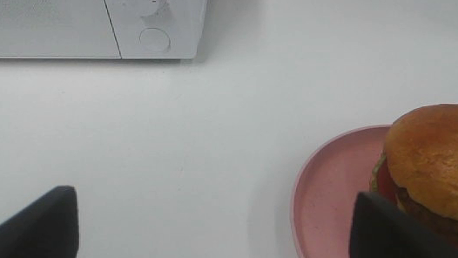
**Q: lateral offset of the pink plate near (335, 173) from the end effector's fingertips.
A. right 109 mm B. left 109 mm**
A

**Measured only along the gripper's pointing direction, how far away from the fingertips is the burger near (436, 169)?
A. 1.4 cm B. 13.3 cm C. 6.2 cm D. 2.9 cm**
B

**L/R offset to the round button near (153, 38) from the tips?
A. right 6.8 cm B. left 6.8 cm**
B

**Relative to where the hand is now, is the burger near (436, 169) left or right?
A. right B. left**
A

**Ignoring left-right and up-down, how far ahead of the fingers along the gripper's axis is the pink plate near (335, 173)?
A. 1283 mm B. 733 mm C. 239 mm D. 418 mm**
C

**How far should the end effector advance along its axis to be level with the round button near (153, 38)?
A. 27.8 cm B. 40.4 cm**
B

